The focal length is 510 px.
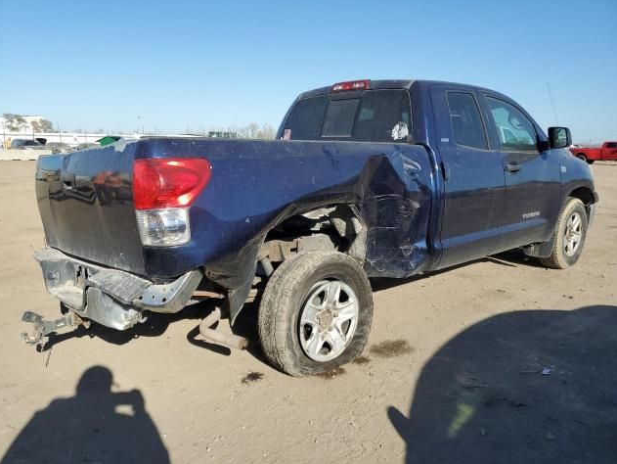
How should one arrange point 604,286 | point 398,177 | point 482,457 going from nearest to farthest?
1. point 482,457
2. point 398,177
3. point 604,286

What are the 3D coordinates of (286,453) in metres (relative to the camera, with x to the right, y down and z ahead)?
(-0.12, 1.15, 2.64)

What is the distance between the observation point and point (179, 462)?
2.55 m

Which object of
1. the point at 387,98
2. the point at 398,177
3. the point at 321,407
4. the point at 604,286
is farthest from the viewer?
the point at 604,286

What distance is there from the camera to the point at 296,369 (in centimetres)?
333

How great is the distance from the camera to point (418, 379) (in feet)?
11.1

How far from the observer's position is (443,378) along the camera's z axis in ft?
11.2

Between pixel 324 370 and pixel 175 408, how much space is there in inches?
39.5

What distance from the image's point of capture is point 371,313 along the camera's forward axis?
370 cm

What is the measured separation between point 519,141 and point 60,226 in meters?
4.34

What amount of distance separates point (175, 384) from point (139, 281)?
0.84 m

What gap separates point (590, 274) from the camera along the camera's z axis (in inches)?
238

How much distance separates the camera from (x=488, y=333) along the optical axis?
420cm

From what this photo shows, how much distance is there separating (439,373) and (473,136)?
7.44 ft

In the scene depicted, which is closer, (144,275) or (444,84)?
(144,275)

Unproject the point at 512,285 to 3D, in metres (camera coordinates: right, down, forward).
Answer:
(2.25, 0.59, 5.60)

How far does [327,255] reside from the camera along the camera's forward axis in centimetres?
341

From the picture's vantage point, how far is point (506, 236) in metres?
5.04

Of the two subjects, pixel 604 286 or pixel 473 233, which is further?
pixel 604 286

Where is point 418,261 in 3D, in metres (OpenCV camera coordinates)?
(0.89, 0.24, 4.13)

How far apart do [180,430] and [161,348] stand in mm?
1197

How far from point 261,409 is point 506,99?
13.2 feet
